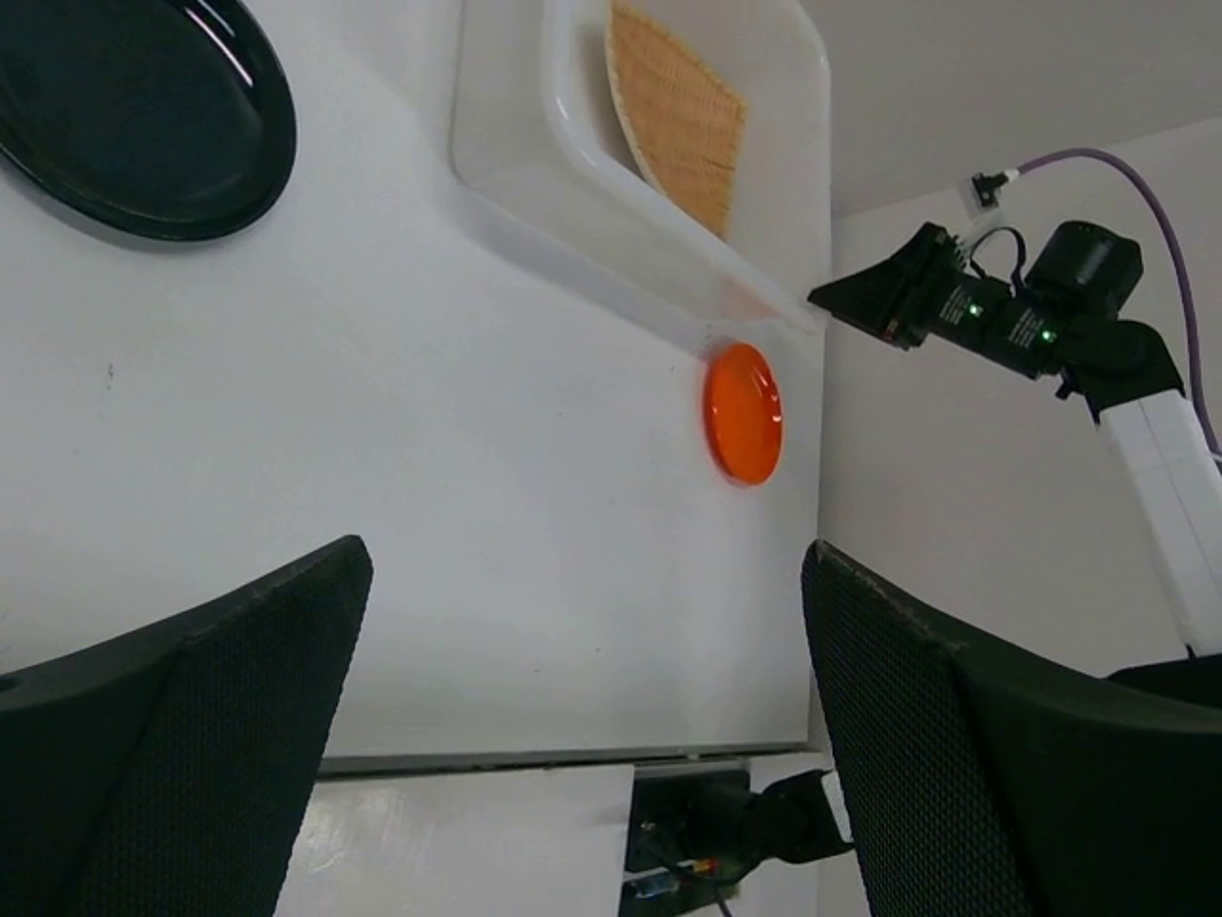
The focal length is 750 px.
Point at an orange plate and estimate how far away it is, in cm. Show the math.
Pixel: (745, 425)
Edges: (743, 344), (743, 482)
Apparent span = 482 - 344 = 138 px
Actual span ≈ 14.7 cm
Depth = focal length · actual span / apparent span = 750 · 14.7 / 138 = 79.9 cm
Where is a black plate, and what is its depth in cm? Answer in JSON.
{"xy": [146, 109], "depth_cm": 34.5}
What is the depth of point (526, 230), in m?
0.56
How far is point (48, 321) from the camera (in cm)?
32.0
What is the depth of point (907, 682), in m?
0.09
